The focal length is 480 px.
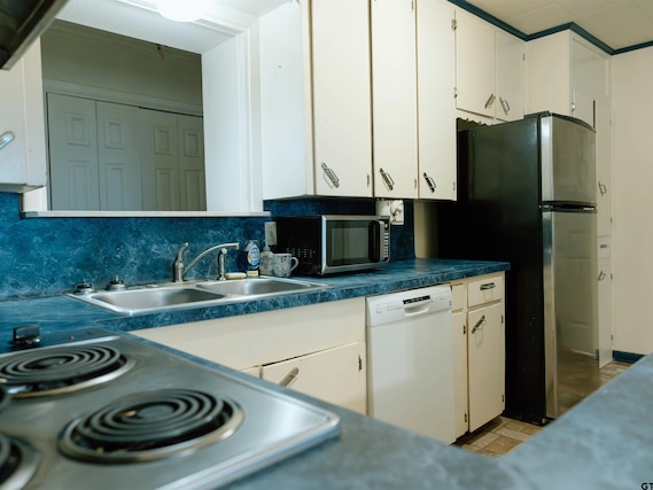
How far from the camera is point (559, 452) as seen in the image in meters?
0.45

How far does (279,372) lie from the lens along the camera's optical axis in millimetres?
1630

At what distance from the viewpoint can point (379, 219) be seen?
93.3 inches

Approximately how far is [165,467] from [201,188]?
12.2ft

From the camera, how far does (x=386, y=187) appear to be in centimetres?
249

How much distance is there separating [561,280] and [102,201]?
3054 mm

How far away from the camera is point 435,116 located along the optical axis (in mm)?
2766

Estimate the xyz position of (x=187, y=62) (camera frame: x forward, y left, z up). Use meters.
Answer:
(3.87, 1.13, 1.49)

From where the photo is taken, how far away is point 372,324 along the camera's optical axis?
195 centimetres

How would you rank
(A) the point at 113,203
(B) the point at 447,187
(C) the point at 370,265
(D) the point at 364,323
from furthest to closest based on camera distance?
(A) the point at 113,203
(B) the point at 447,187
(C) the point at 370,265
(D) the point at 364,323

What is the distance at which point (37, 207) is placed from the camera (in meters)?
1.71

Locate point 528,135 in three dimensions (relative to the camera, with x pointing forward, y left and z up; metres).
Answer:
(2.68, -1.11, 0.60)

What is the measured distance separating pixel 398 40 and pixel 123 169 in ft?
7.27

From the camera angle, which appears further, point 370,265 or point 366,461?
point 370,265

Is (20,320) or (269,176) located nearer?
(20,320)

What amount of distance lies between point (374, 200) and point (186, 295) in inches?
54.0

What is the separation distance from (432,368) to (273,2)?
1820 mm

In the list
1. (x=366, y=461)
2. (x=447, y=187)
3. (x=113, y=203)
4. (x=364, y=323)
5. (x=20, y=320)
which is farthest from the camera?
(x=113, y=203)

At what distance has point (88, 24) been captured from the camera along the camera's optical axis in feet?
6.64

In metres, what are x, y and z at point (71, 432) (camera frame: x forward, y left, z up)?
(0.51, 0.28, -0.20)

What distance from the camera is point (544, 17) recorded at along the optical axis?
10.7ft

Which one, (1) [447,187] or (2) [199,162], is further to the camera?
(2) [199,162]

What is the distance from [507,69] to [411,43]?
3.54 ft
